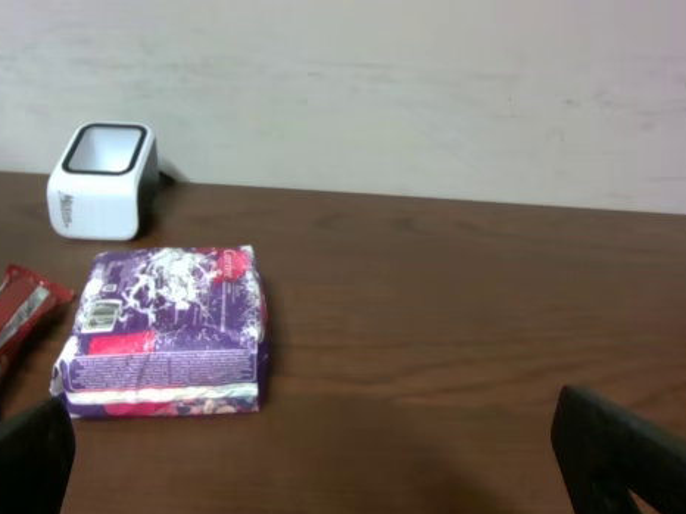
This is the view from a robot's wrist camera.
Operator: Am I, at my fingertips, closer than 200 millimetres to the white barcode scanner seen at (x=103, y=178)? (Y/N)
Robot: N
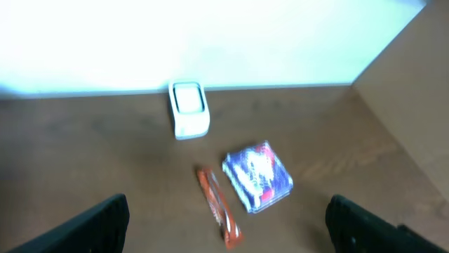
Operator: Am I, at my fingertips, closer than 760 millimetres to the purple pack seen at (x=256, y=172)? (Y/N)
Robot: Y
